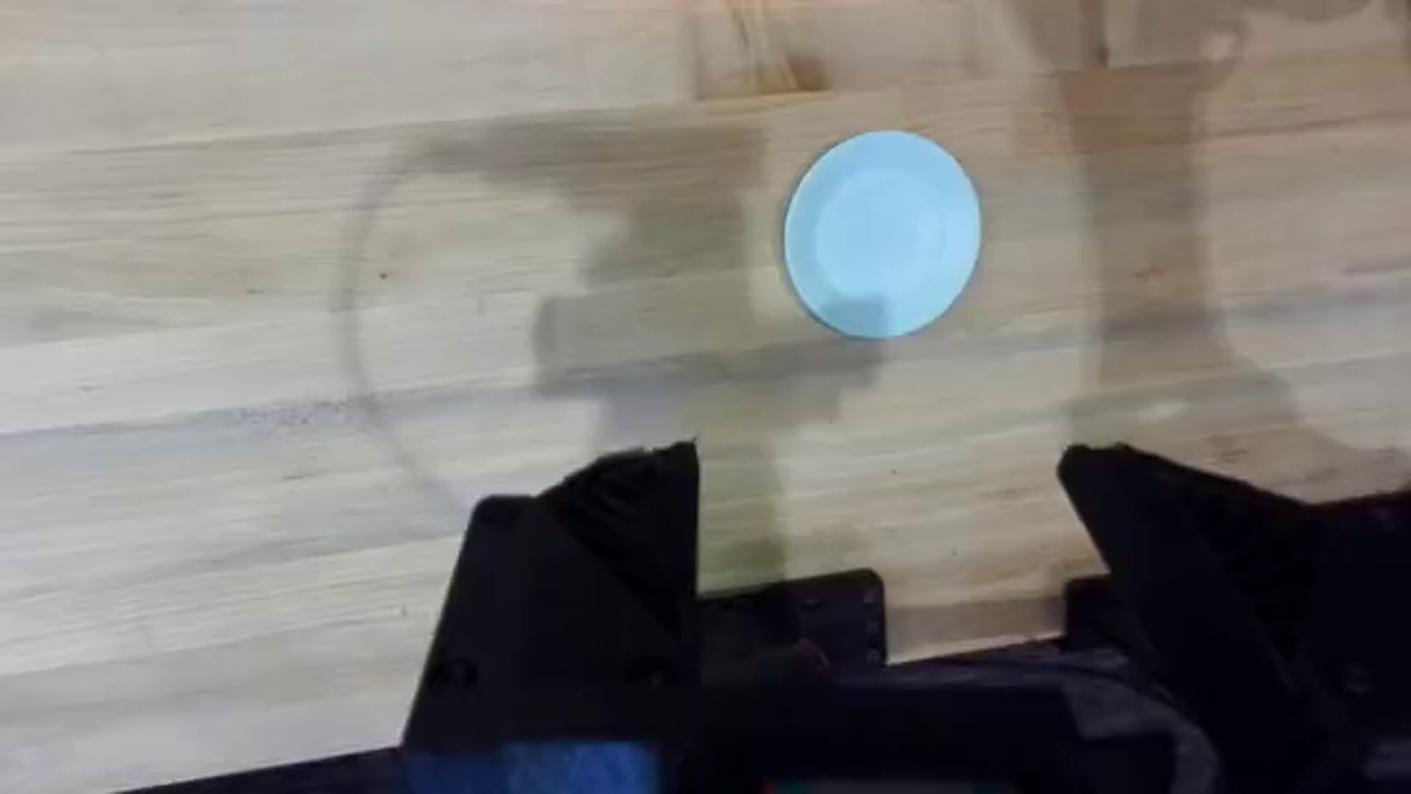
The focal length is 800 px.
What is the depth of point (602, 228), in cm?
44.2
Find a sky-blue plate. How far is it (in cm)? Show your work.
Pixel: (885, 232)
Endpoints: (880, 131), (880, 338)
Apparent span = 338 − 131 = 207 px
Physical span ≈ 11.6 cm
Distance = focal length × physical span / apparent span = 800 × 11.6 / 207 = 44.8 cm
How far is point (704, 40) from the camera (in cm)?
42.7
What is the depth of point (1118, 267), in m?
0.487
